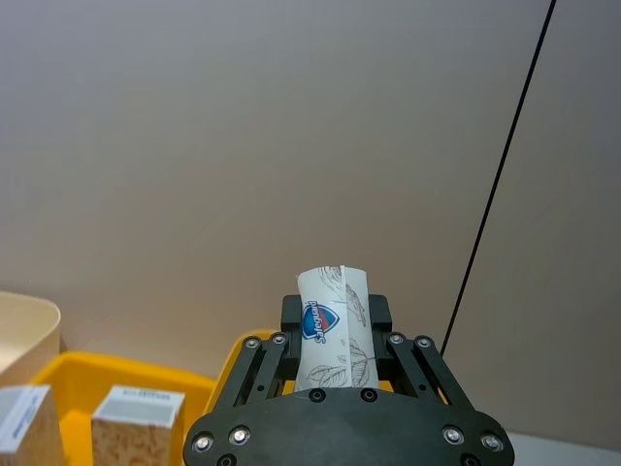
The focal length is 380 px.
The depth of the point at (464, 323) is 42.8 cm.
The depth of the white carton @ (329, 335) is 15.0 cm.
The distance between the lens and the point at (106, 94) is 37.4 cm.
In camera coordinates, the point at (83, 116) has a depth of 38.3 cm.
